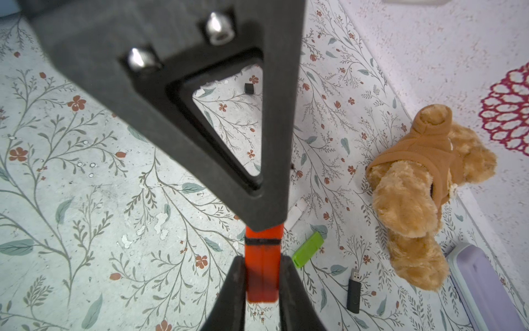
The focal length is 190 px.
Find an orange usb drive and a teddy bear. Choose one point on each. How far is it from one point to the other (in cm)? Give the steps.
Orange usb drive: pixel (261, 243), depth ≈ 8.7 cm
Teddy bear: pixel (439, 157), depth ≈ 27.9 cm
Difference across the image ≈ 27.2 cm
Depth difference = 27.9 − 8.7 = 19.2 cm
Total distance = √(difference across the image² + depth difference²) = √(27.2² + 19.2²) = 33.3 cm
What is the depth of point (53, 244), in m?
0.197
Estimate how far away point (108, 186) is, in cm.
22.4
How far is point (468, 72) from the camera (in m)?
0.363
